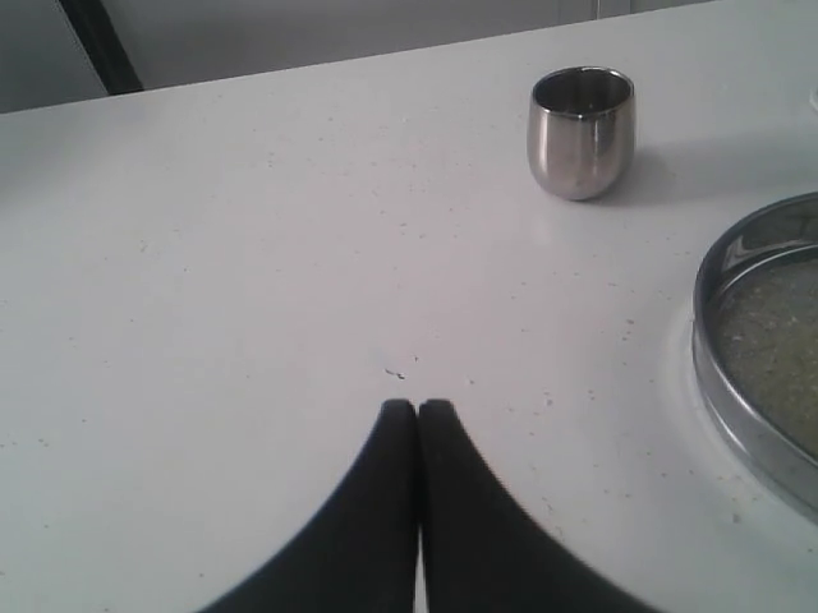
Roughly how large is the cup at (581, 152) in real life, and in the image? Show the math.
Actual size ≈ 9.9 cm
Edge pixels: (581, 67), (581, 201)
Size in pixels = 201 - 67 = 134 px
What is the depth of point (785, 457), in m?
0.259
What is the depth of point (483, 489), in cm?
8.4
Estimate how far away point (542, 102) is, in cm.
46.4
